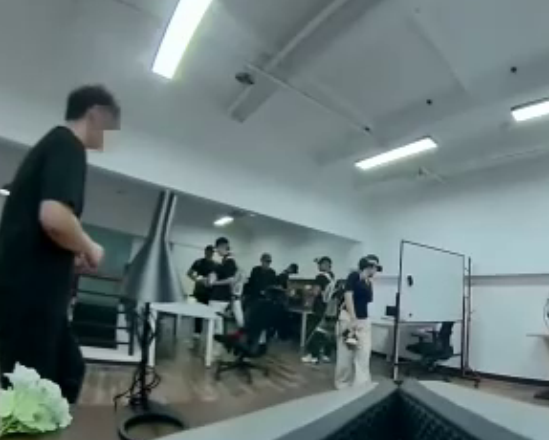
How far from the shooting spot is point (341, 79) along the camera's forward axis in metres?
3.16

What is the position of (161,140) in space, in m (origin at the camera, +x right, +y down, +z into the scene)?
(-1.478, -1.004, 3.887)

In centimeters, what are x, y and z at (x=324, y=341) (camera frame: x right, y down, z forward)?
(67.5, 186.5, 421.1)

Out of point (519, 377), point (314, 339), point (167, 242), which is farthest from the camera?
point (314, 339)

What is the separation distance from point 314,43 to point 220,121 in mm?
1878

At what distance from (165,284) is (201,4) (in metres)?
2.06

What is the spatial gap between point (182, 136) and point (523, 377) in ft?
17.61

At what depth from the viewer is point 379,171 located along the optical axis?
4.69 m

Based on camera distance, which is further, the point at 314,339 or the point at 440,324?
the point at 314,339

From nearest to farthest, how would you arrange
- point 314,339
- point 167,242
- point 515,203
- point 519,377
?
point 167,242
point 519,377
point 515,203
point 314,339

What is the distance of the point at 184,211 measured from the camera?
595.9cm

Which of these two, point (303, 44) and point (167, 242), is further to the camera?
point (303, 44)

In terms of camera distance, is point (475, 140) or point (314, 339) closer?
point (475, 140)

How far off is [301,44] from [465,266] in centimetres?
336.9

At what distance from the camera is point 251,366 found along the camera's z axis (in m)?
3.45

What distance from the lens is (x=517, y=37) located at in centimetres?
173.5

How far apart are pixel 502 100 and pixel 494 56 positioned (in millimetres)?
481

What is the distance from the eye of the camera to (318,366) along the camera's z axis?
3906mm

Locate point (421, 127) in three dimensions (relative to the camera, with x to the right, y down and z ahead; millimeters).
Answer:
(1707, -1185, 3126)

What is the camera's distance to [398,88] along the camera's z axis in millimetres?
2983

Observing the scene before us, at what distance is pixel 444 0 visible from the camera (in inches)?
71.42

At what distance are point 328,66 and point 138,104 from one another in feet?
7.93

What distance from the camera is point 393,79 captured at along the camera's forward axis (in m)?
2.90
